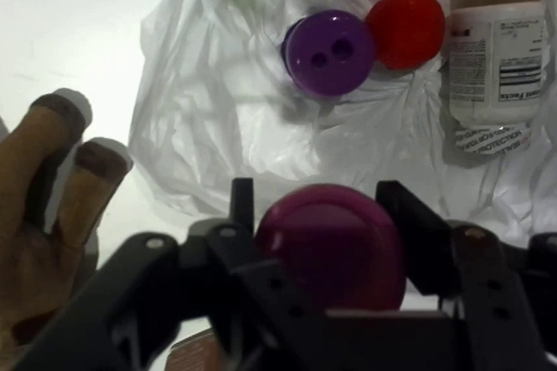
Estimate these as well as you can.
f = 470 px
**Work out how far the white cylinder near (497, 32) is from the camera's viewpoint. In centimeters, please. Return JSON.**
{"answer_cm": 25.1}

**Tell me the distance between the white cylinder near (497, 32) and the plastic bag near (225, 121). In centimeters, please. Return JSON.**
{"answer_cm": 15.7}

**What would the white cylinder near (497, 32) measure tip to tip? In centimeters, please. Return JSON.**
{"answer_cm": 8.1}

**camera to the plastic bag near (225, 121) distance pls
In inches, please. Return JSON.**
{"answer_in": 11.5}

